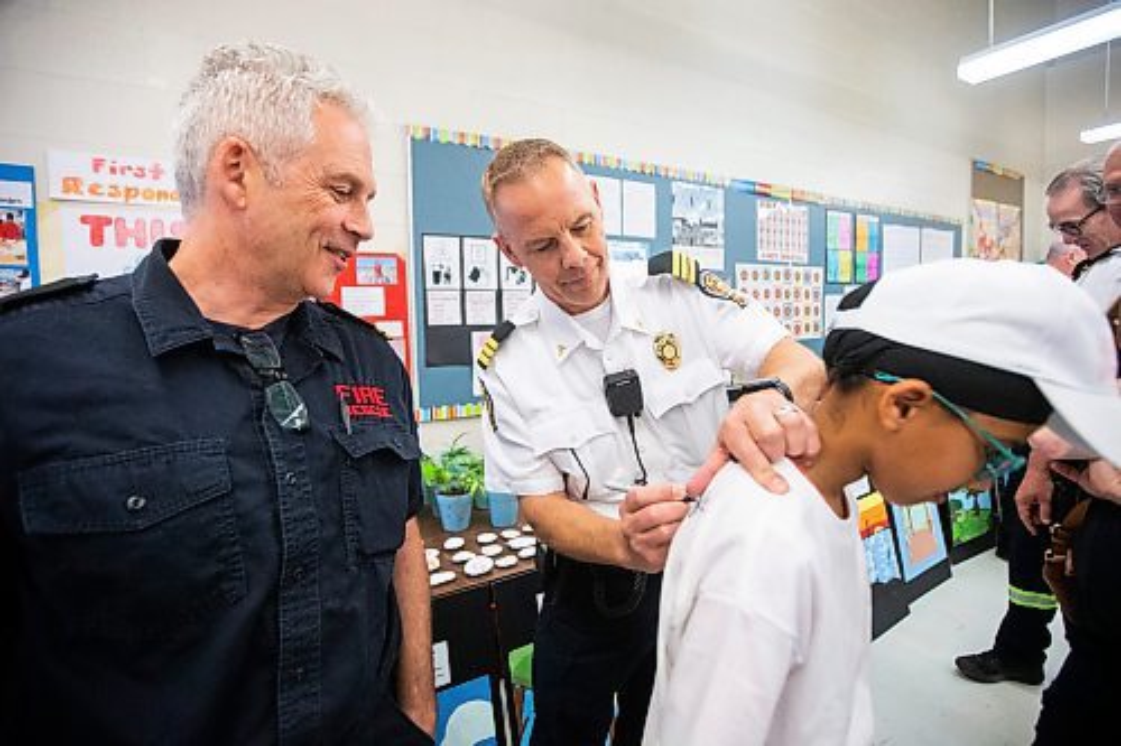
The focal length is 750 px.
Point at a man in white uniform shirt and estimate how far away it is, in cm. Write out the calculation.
Location: (615, 431)
Edge pixels: (561, 148), (615, 740)
Apparent size = sqrt((615 - 561)^2 + (740 - 148)^2) = 594 px
True size: about 108.1 cm
Depth = focal length * true size / apparent size = 750 * 108.1 / 594 = 136.5 cm
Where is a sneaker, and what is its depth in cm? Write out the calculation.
Location: (996, 668)
Edge pixels: (953, 661), (1041, 675)
Apparent size = sqrt((1041 - 953)^2 + (675 - 661)^2) = 89 px
True size: about 27.5 cm
Depth = focal length * true size / apparent size = 750 * 27.5 / 89 = 231.7 cm
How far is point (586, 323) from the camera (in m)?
1.405
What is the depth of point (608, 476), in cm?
137.3
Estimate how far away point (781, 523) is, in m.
0.911
